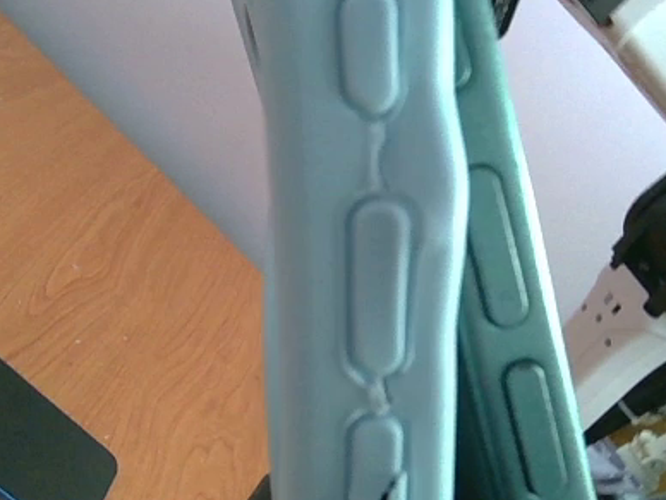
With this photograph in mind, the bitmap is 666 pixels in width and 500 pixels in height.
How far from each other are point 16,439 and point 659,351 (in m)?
0.394

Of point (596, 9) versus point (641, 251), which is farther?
point (641, 251)

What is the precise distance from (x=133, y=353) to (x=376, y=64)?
1.667ft

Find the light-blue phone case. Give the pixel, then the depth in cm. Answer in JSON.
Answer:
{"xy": [356, 282], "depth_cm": 4.1}

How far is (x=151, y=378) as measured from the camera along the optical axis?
20.18 inches

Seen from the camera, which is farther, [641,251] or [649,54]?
[641,251]

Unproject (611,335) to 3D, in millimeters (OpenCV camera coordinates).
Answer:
(185, 57, 446)

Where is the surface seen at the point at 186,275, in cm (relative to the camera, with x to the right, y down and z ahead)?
(-14.3, 2.5, 65.1)

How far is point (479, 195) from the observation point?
48mm

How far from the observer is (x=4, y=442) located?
0.365 metres

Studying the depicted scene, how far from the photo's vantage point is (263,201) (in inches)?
31.42

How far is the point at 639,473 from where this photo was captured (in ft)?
4.626

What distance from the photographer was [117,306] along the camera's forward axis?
535 millimetres

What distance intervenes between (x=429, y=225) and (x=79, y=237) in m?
0.555

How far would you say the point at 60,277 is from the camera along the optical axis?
0.503m

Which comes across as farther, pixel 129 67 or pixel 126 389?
pixel 129 67

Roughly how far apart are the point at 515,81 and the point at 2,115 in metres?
0.513

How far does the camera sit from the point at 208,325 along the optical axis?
62.5cm
